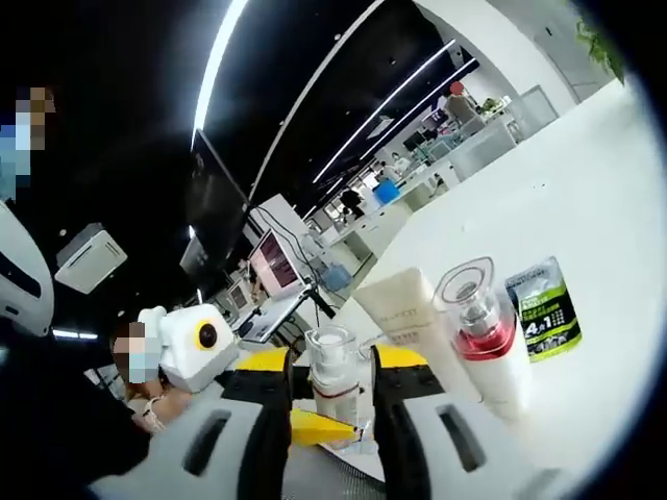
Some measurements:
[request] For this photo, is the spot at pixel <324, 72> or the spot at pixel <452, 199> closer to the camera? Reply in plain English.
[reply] Comparing how far the spot at pixel <324, 72> and the spot at pixel <452, 199> are from the camera, the nearer is the spot at pixel <452, 199>.
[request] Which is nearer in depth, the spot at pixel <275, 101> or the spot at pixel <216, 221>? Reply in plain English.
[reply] In the depth comparison of the spot at pixel <275, 101> and the spot at pixel <216, 221>, the closer one is the spot at pixel <216, 221>.
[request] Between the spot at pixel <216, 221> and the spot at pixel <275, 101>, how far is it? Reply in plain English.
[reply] The direct distance between the spot at pixel <275, 101> and the spot at pixel <216, 221> works out to 235 cm.
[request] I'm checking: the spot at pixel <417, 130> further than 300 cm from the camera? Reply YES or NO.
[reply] YES
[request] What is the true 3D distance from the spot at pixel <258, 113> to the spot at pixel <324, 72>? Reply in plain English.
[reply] A string stretched from the spot at pixel <258, 113> to the spot at pixel <324, 72> would measure 106 cm.
